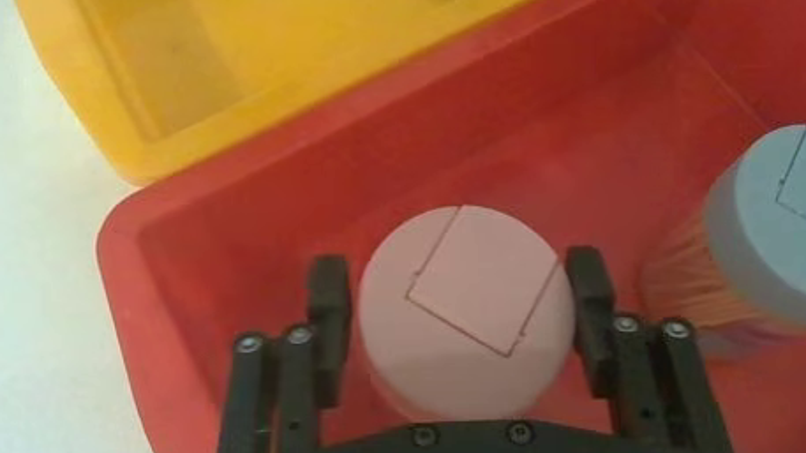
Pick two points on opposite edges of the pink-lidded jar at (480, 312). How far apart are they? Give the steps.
Real size ≈ 5.0 cm
Opposite edges: (357, 312), (572, 312)
Apparent size = 572 - 357 = 215 px
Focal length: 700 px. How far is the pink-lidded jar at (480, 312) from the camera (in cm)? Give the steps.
Depth = focal length * real size / apparent size = 700 * 5.0 / 215 = 16.3 cm
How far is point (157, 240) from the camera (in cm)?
18.2
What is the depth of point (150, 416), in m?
0.156
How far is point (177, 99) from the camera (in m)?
0.271
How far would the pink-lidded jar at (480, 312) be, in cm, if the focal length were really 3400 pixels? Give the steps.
Depth = focal length * real size / apparent size = 3400 * 5.0 / 215 = 79.1 cm
